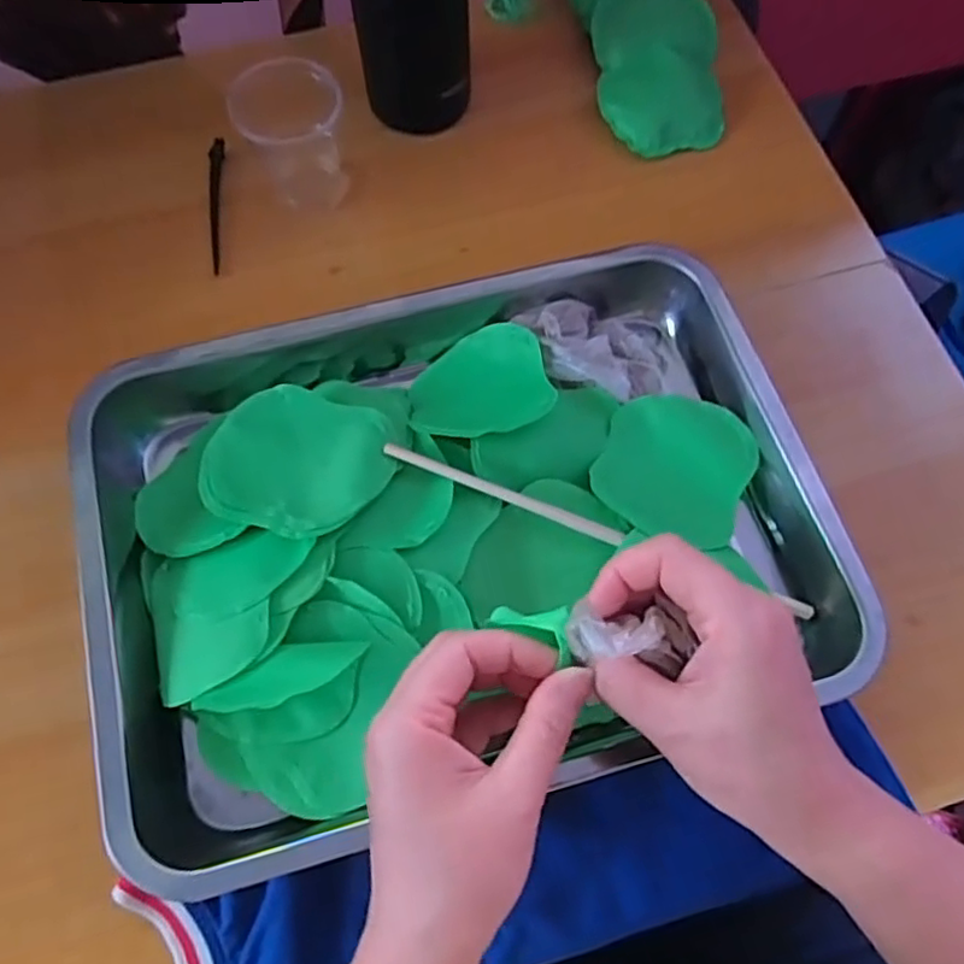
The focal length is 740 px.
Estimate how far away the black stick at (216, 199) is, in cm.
47.9
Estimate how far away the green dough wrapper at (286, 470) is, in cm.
37.6
